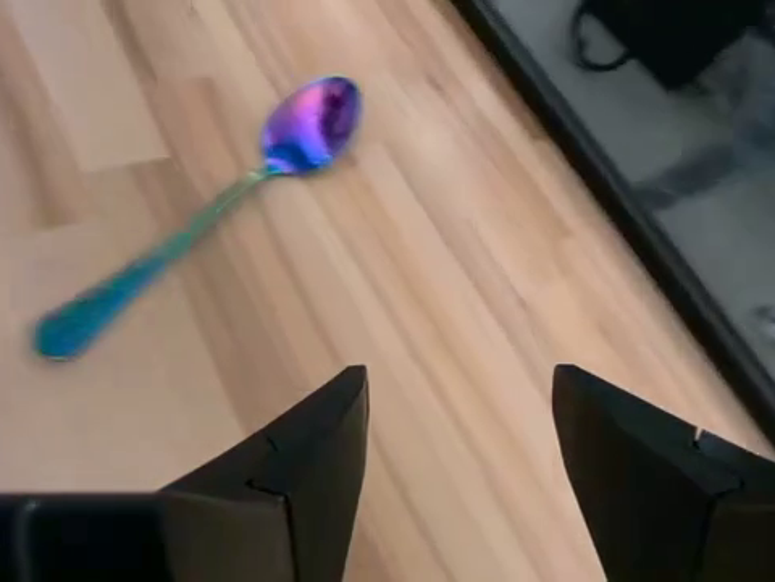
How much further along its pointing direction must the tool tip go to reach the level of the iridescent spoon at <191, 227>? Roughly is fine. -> Approx. 15cm.
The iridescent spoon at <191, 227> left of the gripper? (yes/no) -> Yes.
